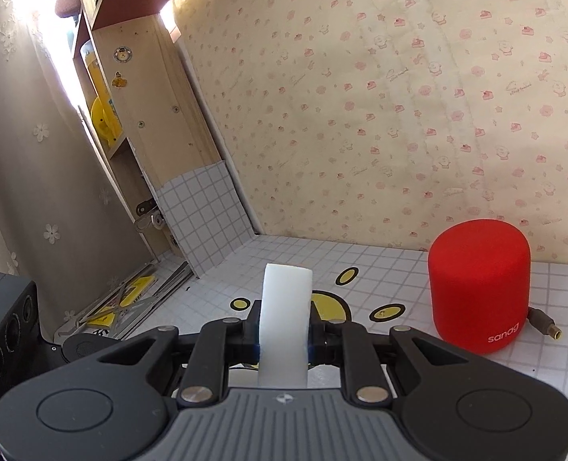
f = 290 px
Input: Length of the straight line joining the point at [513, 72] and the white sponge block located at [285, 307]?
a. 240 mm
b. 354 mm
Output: a
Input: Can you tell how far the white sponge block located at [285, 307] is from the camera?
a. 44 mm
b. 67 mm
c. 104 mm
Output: c
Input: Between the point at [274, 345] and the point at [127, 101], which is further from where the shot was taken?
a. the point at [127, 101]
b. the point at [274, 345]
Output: a
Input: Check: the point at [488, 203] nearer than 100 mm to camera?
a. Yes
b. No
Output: b
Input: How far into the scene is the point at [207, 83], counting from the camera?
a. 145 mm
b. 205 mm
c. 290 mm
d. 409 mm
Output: d
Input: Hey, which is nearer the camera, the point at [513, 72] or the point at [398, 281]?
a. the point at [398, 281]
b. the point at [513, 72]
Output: b
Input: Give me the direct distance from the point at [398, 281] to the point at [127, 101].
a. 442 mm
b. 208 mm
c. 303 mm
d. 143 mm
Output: a
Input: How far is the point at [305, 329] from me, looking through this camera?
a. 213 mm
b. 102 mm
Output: b
